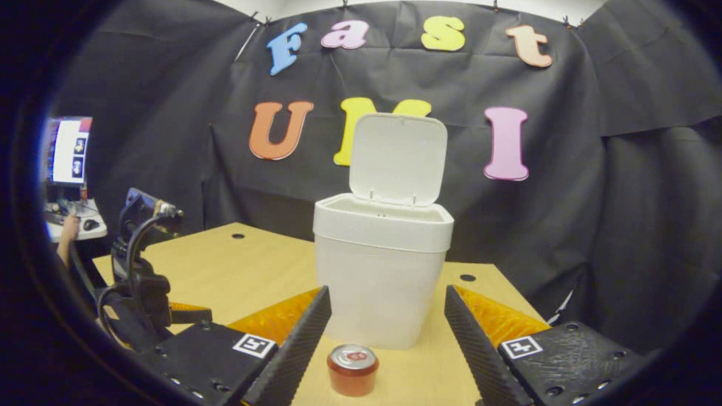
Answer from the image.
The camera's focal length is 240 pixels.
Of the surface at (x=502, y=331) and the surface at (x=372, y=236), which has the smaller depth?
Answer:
the surface at (x=502, y=331)
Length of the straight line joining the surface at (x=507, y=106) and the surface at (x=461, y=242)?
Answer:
around 24.0 inches
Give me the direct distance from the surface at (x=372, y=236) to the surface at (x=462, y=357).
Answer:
around 12.9 inches
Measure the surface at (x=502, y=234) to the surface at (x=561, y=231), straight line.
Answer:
around 9.6 inches
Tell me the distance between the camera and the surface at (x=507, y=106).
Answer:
around 26.4 inches
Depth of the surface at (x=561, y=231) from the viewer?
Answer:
around 24.9 inches
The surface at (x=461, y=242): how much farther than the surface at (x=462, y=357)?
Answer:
around 18.8 inches
